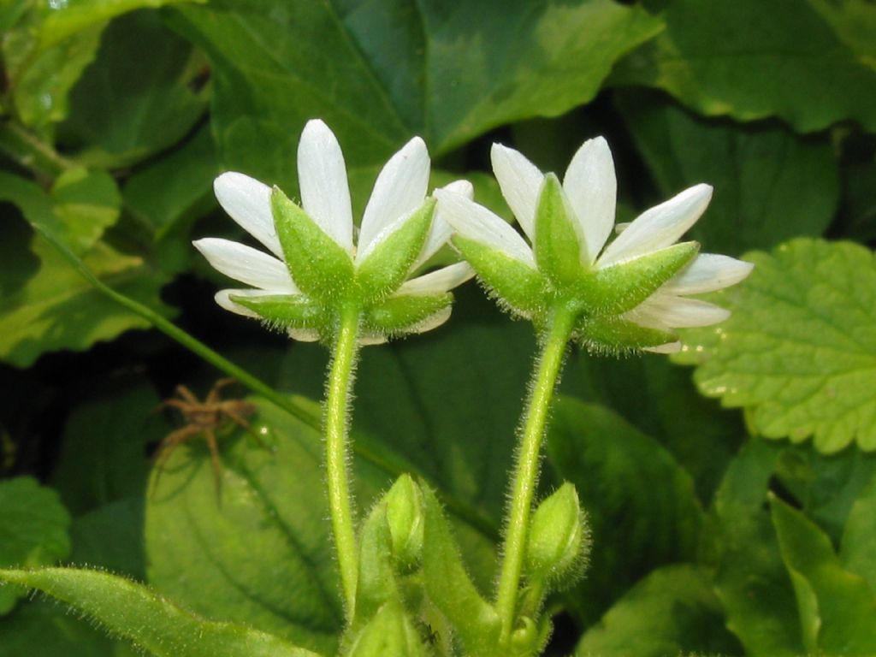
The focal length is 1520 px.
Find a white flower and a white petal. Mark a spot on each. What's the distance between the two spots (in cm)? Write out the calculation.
White flower: at (598, 228), depth: about 6.9 cm
White petal: at (324, 183), depth: about 7.1 cm
Difference across the image: about 1.3 cm
Depth difference = 7.1 - 6.9 = 0.2 cm
Distance = sqrt(difference across the image^2 + depth difference^2) = sqrt(1.3^2 + 0.2^2) = 1.3 cm
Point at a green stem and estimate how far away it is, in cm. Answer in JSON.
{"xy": [530, 465], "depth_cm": 6.7}
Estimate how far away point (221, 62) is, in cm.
9.6
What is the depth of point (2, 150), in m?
0.10
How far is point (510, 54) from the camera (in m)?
0.10
